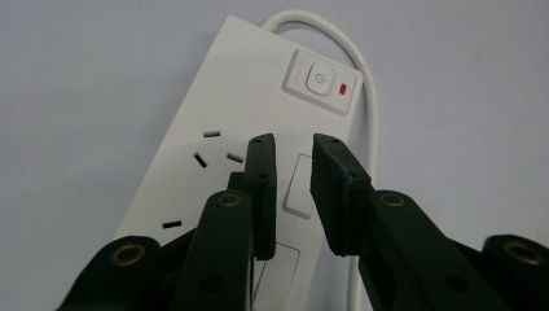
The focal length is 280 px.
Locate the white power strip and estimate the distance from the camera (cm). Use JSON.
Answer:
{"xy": [259, 122], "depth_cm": 14.0}

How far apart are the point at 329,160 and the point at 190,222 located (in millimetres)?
68

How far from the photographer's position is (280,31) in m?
0.187

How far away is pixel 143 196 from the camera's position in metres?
0.120

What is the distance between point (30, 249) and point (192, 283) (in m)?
0.125

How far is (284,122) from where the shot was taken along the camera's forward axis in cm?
14.3

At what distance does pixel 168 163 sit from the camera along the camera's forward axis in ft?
0.413

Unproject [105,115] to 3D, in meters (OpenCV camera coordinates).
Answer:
(-0.091, -0.021, 0.150)

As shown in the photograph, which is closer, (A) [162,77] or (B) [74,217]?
(B) [74,217]

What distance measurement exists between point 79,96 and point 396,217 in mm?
165

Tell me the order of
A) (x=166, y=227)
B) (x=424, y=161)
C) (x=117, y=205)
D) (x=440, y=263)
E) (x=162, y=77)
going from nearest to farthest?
(x=440, y=263), (x=166, y=227), (x=117, y=205), (x=162, y=77), (x=424, y=161)

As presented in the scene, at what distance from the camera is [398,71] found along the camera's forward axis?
0.199m

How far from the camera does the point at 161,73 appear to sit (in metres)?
0.164

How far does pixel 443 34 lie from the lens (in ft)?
0.719

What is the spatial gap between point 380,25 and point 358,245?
18.6cm

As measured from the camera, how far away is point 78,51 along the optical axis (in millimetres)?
157

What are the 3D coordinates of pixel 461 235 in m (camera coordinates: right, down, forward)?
(0.117, 0.050, 0.174)

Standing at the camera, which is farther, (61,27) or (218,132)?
(61,27)
